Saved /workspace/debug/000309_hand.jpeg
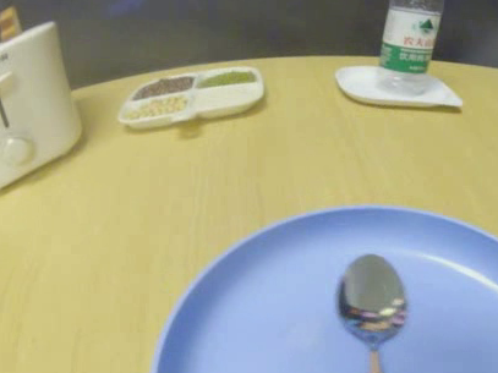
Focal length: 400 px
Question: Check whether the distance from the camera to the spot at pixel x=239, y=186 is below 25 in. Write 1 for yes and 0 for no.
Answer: 1

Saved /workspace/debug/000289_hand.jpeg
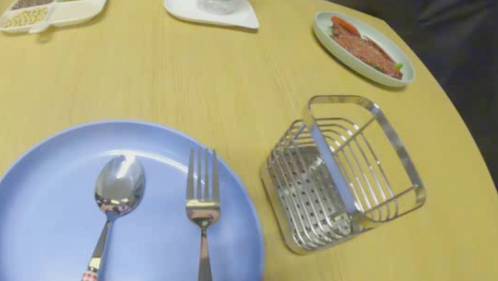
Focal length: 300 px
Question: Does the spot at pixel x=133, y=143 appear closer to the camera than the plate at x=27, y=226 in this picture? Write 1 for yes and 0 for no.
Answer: 0

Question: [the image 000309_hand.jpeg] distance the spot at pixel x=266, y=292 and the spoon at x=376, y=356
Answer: 2.7 in or so.

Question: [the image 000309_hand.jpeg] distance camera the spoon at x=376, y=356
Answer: Roughly 6.3 in from the viewpoint.

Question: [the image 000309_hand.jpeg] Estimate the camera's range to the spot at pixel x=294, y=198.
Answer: It's roughly 11.3 in from the lens.

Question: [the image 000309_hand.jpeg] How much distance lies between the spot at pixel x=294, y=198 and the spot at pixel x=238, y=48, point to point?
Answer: Close to 20.1 in.

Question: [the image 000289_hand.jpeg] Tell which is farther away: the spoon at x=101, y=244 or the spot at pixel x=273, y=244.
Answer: The spot at pixel x=273, y=244 lies farther out.

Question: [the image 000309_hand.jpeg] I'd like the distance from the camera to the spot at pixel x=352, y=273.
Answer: 7.9 in or so.

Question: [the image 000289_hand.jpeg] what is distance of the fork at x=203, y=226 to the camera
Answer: Estimated at 8.1 in.

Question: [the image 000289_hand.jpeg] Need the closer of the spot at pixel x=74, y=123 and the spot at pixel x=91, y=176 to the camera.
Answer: Pretty sure it's the spot at pixel x=91, y=176.

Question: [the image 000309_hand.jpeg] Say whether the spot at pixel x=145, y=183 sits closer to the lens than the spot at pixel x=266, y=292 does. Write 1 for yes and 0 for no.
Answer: 0

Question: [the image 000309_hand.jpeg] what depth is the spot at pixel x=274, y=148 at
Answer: Depth: 14.0 in.

